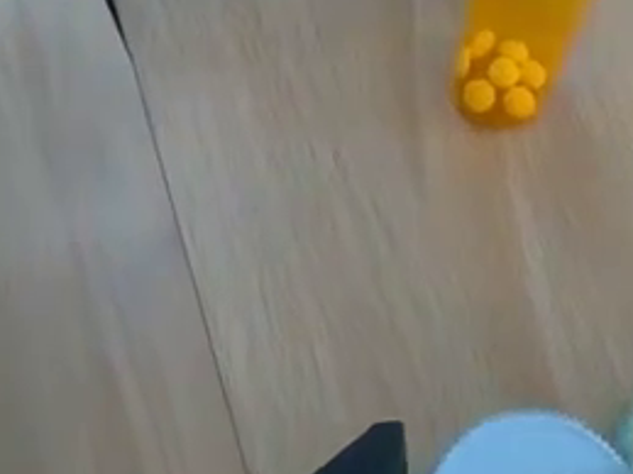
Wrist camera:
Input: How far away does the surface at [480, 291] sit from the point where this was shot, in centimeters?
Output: 15.7
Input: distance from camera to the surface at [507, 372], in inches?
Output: 5.9
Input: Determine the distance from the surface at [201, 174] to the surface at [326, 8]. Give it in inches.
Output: 1.9
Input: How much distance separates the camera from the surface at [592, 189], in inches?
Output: 6.5
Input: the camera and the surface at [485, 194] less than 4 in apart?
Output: no
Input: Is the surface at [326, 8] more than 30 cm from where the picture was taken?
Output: no
